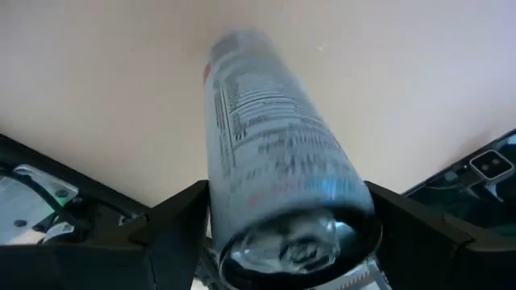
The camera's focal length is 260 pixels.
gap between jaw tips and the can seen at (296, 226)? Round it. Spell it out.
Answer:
four centimetres
